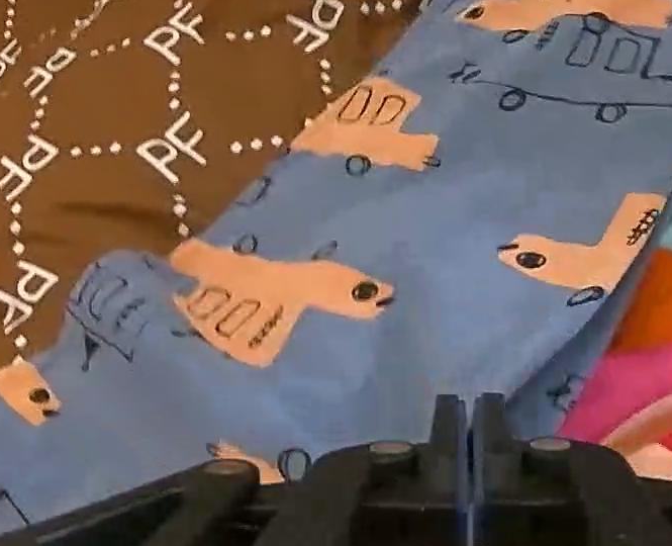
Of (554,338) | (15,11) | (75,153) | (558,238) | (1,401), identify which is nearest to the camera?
(554,338)

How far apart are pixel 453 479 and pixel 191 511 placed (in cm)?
3.8

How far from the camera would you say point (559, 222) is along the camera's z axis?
0.225 meters

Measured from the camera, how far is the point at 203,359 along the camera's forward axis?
0.792 ft

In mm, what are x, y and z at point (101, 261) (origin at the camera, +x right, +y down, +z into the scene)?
(-86, -3, 264)

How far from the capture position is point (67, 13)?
44.1cm

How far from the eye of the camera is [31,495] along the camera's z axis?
22.5 cm

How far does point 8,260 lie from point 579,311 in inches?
9.03

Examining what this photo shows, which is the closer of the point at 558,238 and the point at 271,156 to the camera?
the point at 558,238

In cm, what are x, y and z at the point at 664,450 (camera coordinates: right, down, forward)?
(7.7, 4.4, 16.4)

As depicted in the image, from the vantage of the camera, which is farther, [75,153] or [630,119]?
[75,153]

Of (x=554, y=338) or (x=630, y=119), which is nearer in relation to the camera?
(x=554, y=338)

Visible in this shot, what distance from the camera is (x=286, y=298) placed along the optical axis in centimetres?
24.6

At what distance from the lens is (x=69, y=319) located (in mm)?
270

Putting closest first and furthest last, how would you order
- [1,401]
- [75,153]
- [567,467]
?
[567,467] → [1,401] → [75,153]

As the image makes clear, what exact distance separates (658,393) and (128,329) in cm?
17.3

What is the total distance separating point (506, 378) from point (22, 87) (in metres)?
0.295

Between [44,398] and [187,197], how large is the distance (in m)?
0.104

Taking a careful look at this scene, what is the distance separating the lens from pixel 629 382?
0.185 m

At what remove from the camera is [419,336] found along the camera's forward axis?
0.212 m

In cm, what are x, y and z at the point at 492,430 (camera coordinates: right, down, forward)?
(2.5, 2.6, 11.7)

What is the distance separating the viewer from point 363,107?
0.999 feet

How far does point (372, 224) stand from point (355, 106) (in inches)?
2.86
